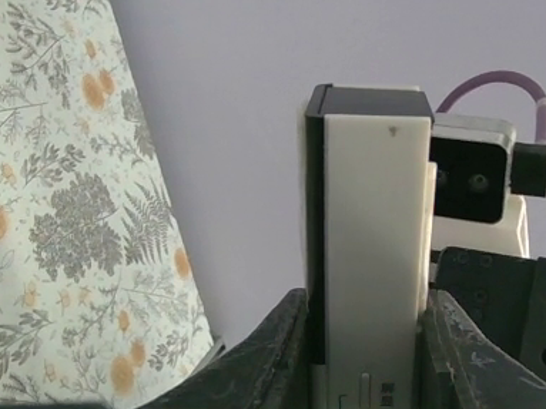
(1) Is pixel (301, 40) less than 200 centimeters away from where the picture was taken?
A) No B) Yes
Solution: B) Yes
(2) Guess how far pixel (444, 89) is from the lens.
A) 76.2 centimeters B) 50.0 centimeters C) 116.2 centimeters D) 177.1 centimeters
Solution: A) 76.2 centimeters
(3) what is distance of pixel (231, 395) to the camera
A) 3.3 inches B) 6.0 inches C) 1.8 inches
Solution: A) 3.3 inches
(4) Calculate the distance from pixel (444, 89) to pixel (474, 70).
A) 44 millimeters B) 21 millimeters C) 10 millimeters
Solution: A) 44 millimeters
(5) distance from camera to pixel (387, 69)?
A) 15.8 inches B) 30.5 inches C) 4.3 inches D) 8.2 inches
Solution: B) 30.5 inches
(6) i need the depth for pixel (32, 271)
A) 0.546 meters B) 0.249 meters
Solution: A) 0.546 meters
